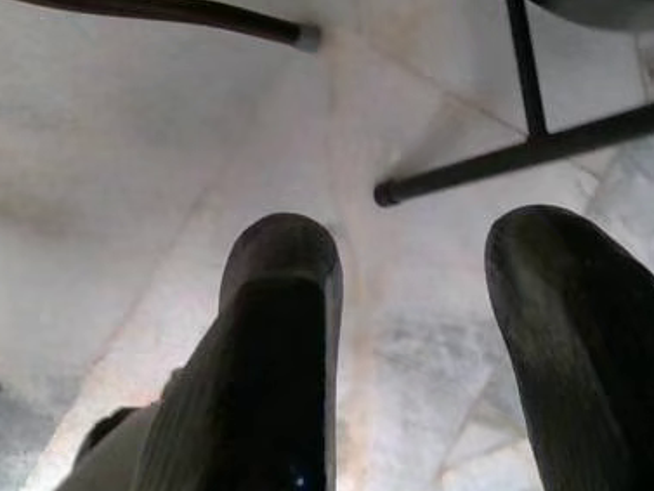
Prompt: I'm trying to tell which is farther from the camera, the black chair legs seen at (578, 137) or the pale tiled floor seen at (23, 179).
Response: The pale tiled floor.

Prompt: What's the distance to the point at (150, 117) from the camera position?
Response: 634 mm.

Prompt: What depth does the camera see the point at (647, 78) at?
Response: 666 mm.

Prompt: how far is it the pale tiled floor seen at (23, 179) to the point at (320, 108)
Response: 279 mm.

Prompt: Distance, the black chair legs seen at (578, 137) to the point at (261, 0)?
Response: 337 mm.

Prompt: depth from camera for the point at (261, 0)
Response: 643 mm.

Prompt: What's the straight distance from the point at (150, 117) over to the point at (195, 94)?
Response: 46 mm.

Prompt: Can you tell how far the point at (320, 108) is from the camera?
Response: 643 mm.

